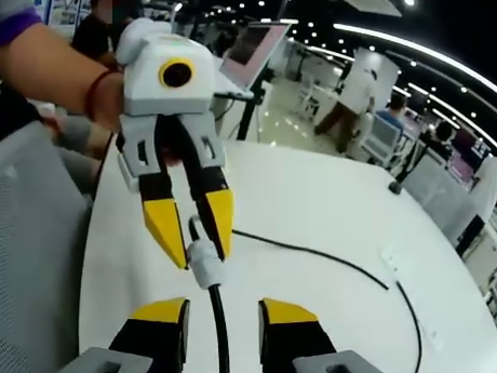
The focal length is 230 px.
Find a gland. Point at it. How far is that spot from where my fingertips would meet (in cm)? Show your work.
Where the fingertips would meet: pixel (223, 296), depth ≈ 12.5 cm
Gland: pixel (205, 267), depth ≈ 13.9 cm
Ahead = object depth - fingertip depth = 13.9 - 12.5 = 1.4 cm
Right of the fingertips ≈ -1.1 cm
Down from the fingertips ≈ -1.4 cm
Straight-line distance = √(ahead² + right² + down²) = √(1.4² + (-1.1)² + (-1.4)²) = 2.3 cm
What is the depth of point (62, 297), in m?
0.214
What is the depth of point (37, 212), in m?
0.222
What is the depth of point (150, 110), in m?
0.180
